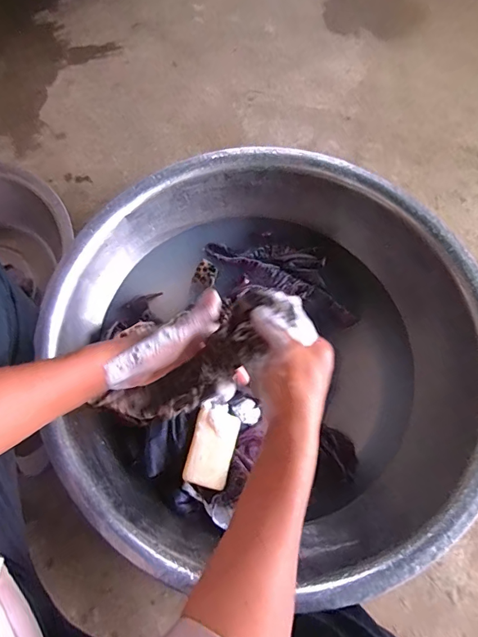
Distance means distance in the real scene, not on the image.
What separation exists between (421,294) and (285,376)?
42.6 cm

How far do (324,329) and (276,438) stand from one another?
1.344ft

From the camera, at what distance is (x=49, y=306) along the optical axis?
0.589 metres

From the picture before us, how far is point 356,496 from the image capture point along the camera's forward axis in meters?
0.664

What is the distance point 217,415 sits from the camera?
62.0 cm

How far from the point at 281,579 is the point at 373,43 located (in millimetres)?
1222

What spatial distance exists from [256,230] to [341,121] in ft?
1.337

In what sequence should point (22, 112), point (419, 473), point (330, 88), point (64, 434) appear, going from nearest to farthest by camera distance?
point (64, 434) → point (419, 473) → point (22, 112) → point (330, 88)

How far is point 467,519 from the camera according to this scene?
21.19 inches

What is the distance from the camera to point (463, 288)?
0.662 meters

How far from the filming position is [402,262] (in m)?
0.718

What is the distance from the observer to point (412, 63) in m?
1.074

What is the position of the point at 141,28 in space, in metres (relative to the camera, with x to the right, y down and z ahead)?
(-0.250, -0.740, 1.048)

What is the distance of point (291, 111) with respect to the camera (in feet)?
3.243

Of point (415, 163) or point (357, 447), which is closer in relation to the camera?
point (357, 447)

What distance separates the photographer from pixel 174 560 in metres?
0.504

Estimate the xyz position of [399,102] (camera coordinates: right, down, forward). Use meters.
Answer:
(0.372, -0.508, 1.028)

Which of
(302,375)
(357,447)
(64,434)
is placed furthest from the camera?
(357,447)

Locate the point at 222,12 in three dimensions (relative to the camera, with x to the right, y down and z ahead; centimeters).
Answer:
(-4.6, -78.1, 107.0)

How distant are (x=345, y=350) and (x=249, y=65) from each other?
723 millimetres

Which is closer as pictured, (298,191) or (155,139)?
(298,191)

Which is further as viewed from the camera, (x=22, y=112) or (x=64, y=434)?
(x=22, y=112)

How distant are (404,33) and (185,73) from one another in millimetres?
565
